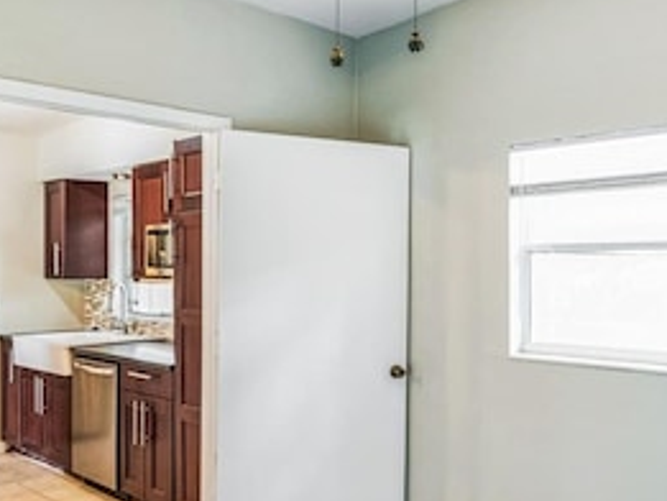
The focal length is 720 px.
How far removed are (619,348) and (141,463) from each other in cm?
283

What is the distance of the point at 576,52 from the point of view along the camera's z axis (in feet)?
9.17

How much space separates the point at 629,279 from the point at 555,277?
0.36 m

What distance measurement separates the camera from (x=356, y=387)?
134 inches

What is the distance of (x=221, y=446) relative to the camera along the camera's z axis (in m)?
3.20

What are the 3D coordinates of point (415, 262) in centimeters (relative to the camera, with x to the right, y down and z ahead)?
(41, 6, 352)

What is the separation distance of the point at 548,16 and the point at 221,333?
6.28 feet

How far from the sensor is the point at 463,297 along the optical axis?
3252mm

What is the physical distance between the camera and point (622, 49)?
8.62ft

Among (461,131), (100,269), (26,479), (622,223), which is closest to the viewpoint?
(622,223)

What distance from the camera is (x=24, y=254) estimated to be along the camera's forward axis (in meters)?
6.21

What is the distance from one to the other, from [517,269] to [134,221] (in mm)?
3232

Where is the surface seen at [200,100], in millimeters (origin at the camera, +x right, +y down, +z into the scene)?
(-542, -643, 3333)

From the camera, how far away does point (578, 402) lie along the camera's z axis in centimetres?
273

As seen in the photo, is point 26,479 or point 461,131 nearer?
point 461,131

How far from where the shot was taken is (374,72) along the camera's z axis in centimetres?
377

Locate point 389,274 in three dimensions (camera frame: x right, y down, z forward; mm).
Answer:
(288, 119, 3489)

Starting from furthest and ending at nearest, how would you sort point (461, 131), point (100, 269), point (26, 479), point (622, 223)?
point (100, 269)
point (26, 479)
point (461, 131)
point (622, 223)

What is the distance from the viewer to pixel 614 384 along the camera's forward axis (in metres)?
2.60

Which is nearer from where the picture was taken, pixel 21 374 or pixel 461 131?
pixel 461 131

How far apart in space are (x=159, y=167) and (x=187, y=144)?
51.5 inches

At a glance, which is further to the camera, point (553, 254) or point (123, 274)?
point (123, 274)

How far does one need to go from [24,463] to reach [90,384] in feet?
3.94
